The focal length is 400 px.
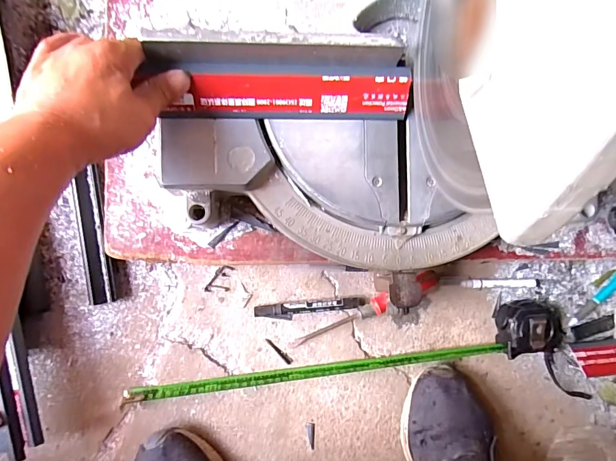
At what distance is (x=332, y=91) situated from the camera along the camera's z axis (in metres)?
0.381

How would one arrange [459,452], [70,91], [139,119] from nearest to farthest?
[70,91] < [139,119] < [459,452]

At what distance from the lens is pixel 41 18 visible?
46.8 cm

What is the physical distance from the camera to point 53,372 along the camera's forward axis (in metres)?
0.471

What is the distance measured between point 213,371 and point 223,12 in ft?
1.391

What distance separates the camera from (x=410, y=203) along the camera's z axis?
1.335 feet

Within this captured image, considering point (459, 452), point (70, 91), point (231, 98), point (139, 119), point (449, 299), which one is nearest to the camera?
point (70, 91)

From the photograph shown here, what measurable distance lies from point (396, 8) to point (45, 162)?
33.6 centimetres

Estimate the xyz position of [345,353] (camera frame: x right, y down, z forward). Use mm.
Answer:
(47, 155, 507)

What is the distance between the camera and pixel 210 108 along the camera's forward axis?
0.381 m

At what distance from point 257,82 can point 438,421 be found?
1.396 feet

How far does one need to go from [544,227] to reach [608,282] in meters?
0.448

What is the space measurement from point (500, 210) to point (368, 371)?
348 millimetres

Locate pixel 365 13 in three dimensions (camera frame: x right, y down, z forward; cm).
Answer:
(5.5, -20.6, 38.2)

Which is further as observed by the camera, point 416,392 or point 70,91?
point 416,392

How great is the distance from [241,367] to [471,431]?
0.284m

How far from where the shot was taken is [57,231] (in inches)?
18.53

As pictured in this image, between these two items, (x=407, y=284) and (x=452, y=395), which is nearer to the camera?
(x=407, y=284)

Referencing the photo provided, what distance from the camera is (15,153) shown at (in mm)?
243

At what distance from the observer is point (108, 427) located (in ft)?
1.564

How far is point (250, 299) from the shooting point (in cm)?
49.2

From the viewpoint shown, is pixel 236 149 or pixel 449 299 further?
pixel 449 299

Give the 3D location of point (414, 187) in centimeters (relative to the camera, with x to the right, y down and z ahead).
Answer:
(10.8, -4.4, 40.9)
